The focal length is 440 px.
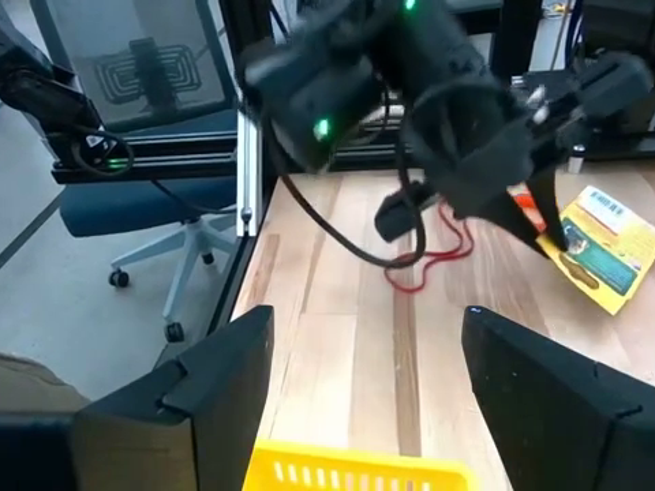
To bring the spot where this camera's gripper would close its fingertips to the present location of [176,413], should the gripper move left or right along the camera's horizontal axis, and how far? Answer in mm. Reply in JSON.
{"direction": "left", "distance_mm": 30}

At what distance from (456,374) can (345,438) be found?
8.3cm

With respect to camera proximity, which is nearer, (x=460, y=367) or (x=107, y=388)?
(x=460, y=367)

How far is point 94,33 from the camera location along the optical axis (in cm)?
127.5

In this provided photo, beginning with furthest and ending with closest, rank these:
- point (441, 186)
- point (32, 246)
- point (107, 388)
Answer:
point (32, 246) > point (107, 388) > point (441, 186)

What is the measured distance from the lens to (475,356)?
0.320 ft

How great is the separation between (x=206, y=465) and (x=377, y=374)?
0.797ft

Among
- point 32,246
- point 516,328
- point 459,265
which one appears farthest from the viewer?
point 32,246

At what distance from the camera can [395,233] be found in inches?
12.67

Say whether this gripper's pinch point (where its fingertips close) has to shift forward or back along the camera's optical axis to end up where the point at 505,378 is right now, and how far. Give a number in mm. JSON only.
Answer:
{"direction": "back", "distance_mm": 25}

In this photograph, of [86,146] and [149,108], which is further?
[149,108]

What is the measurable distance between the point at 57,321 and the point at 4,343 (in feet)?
0.572

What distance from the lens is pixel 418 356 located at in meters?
0.303

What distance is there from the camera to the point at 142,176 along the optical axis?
1.734 feet

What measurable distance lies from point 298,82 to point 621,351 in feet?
0.872

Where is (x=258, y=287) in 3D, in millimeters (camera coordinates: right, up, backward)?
(-57, -35, -371)

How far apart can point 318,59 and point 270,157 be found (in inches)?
9.61

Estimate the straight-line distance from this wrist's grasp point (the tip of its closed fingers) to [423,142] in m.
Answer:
0.169

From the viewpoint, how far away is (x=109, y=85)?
1.355 m

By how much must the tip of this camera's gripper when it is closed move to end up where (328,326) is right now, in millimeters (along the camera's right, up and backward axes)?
(-10, -42, -222)

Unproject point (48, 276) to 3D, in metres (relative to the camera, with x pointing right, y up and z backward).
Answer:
(-1.096, -0.121, -1.727)

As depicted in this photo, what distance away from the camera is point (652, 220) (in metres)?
0.376

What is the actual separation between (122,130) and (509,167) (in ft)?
4.831

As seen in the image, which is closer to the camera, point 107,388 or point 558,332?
point 558,332

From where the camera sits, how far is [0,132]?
289.2cm

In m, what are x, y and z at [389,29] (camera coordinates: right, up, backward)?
(0.035, 0.120, -0.246)

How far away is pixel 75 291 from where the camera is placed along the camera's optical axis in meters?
1.638
